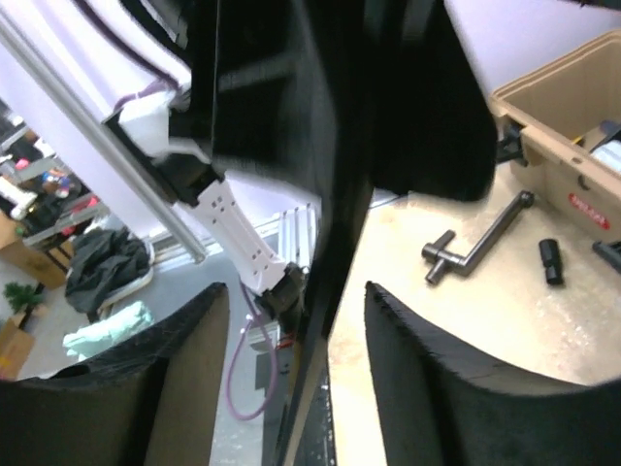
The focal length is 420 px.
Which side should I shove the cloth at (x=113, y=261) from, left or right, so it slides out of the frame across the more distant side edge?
left
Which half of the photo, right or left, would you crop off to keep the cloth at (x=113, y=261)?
right
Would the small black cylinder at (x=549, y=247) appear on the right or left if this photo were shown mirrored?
left
